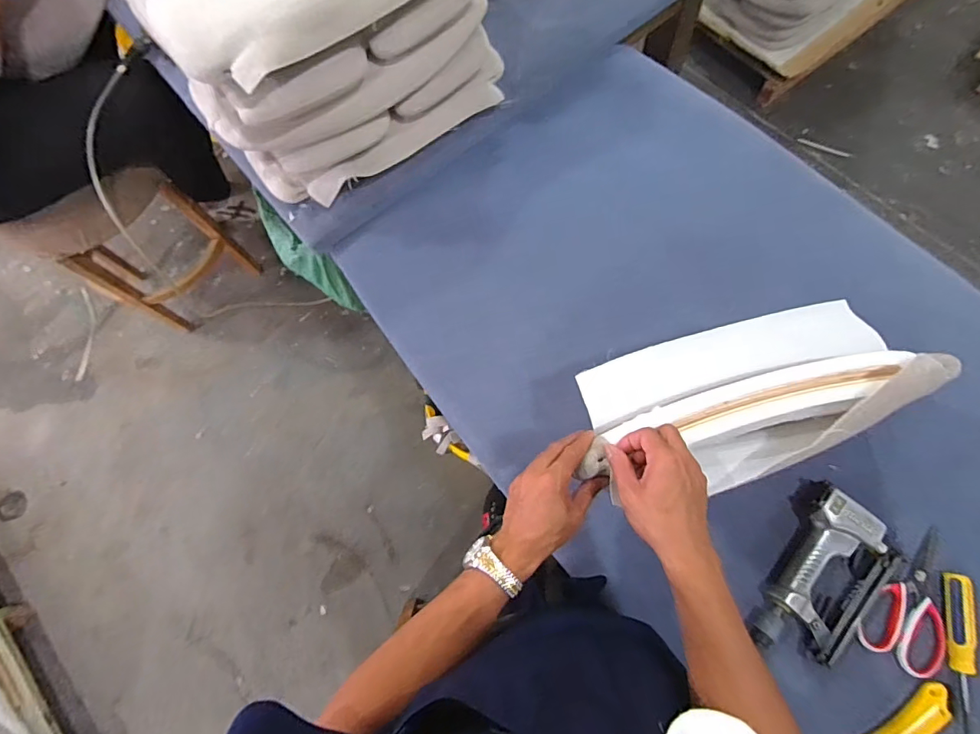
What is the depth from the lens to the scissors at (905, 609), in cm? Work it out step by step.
Edge pixels: (930, 529), (930, 679)
True span across the line of sight ≈ 19.1 cm
Apparent span = 679 − 529 = 150 px
Focal length ≈ 480 px
Distance = focal length × true span ÷ apparent span = 480 × 19.1 ÷ 150 = 61.1 cm
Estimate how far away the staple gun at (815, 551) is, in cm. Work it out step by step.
Edge pixels: (825, 481), (763, 652)
True span across the line of sight ≈ 23.1 cm
Apparent span = √((825 − 763)² + (652 − 481)²) = 182 px
Distance = focal length × true span ÷ apparent span = 480 × 23.1 ÷ 182 = 60.9 cm
